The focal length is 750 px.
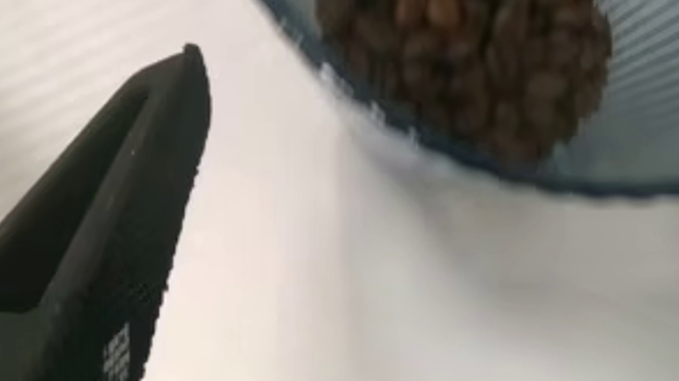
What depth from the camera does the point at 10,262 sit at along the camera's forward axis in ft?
0.293

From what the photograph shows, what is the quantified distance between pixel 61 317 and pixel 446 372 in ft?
0.377

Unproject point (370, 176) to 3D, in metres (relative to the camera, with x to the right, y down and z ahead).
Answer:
(0.008, -0.004, 0.182)

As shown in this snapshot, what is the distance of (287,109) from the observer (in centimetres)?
18.3

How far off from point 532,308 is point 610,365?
23mm

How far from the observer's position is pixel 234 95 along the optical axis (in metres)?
0.184

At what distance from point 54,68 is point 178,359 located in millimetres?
75

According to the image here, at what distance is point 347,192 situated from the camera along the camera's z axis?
182 mm

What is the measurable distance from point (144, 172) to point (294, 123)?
0.280ft

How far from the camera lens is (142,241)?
0.331 ft

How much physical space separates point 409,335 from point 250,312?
37mm

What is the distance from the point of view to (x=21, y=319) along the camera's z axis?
81 mm

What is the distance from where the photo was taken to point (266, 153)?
0.183m

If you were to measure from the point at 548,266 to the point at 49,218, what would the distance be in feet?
0.401

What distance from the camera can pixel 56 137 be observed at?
0.603ft

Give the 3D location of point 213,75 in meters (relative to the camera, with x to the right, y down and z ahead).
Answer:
(-0.030, -0.028, 0.184)

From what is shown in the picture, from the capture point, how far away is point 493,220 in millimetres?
181

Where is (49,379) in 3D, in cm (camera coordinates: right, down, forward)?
(-2.8, 1.8, 7.8)
